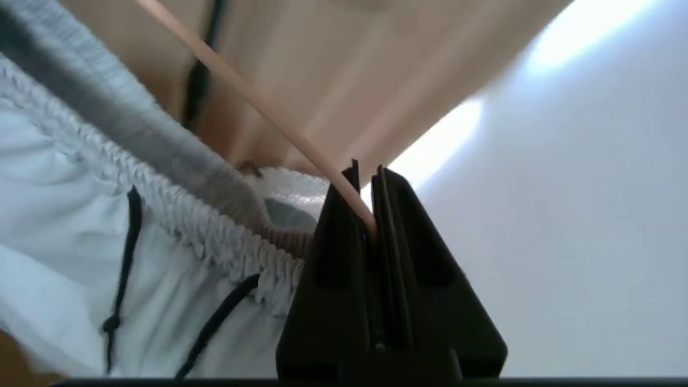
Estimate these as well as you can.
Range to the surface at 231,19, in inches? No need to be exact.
~27 inches
